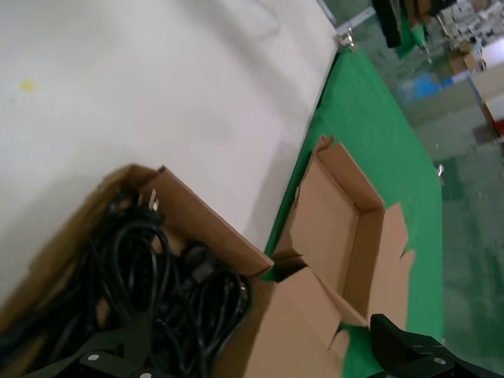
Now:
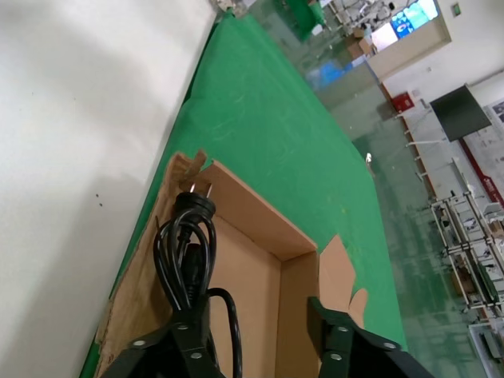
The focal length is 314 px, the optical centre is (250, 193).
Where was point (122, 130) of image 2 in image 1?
[290, 120]
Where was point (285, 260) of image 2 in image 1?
[363, 210]
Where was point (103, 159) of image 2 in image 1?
[283, 133]
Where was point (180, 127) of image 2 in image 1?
[315, 122]
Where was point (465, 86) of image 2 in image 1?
out of view
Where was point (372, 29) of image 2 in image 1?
[483, 44]
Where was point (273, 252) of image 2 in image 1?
[357, 205]
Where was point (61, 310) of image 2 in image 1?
[269, 192]
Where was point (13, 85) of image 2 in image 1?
[255, 94]
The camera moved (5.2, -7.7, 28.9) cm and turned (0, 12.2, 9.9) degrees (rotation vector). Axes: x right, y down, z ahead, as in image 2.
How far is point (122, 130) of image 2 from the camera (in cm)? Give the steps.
In image 1: (290, 120)
Lens distortion: small
With the camera's turn undone = (290, 120) rotated by (0, -12.2, -9.9) degrees = (210, 120)
Shift in x = 210 - 122 = 88 px
Pixels from centre = 210 - 250 = -40 px
Depth = (focal length * move right - pixels from centre * move ahead) / shift = (314 * 5.2 - (-40) * 28.9) / 88 = (1632.8 - (-1156)) / 88 = 2788.8 / 88 = 31.7 cm
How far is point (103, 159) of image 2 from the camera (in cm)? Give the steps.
In image 1: (283, 133)
Lens distortion: small
With the camera's turn undone = (283, 133) rotated by (0, -12.2, -9.9) degrees = (205, 134)
Shift in x = 205 - 103 = 102 px
Pixels from centre = 205 - 250 = -45 px
Depth = (focal length * move right - pixels from centre * move ahead) / shift = (314 * 5.2 - (-45) * 28.9) / 102 = (1632.8 - (-1300.5)) / 102 = 2933.3 / 102 = 28.8 cm
